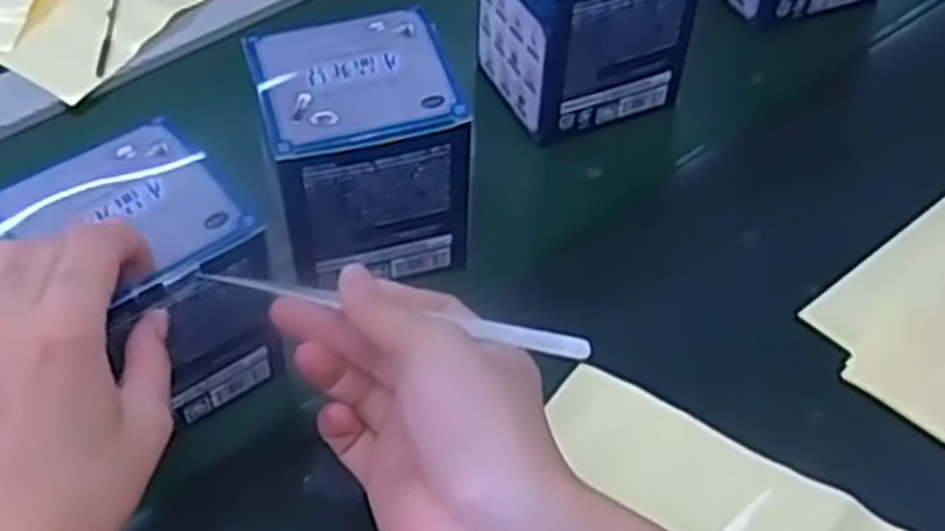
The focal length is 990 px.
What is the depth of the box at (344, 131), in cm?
43.9
